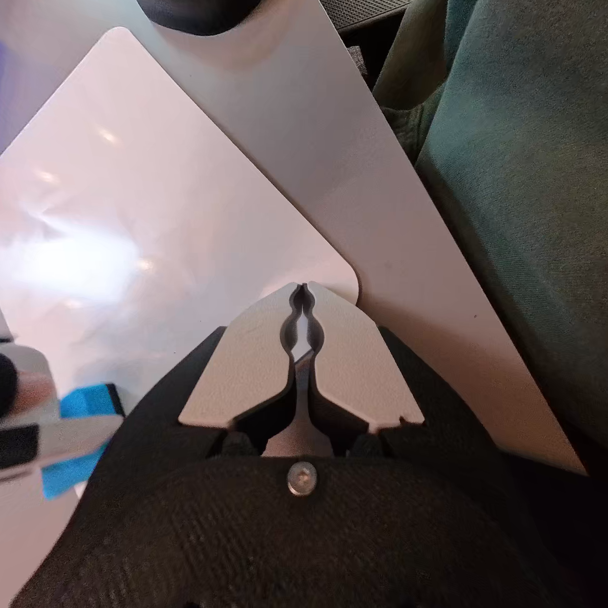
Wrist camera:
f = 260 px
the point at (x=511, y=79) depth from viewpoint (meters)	0.098
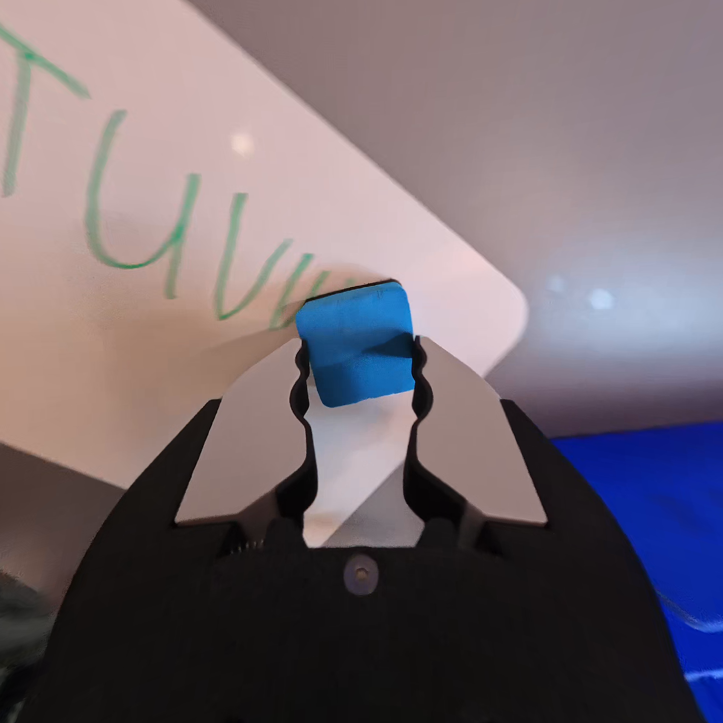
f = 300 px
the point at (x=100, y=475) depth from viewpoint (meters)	0.184
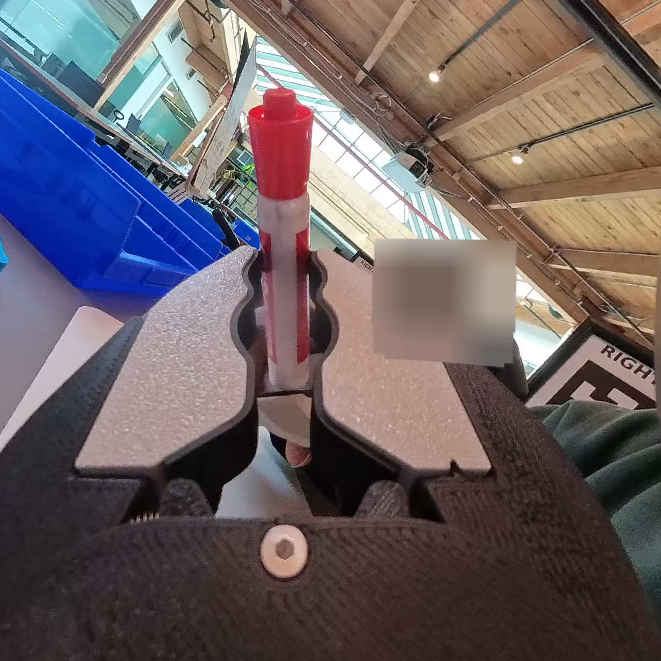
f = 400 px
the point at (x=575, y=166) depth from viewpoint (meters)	4.150
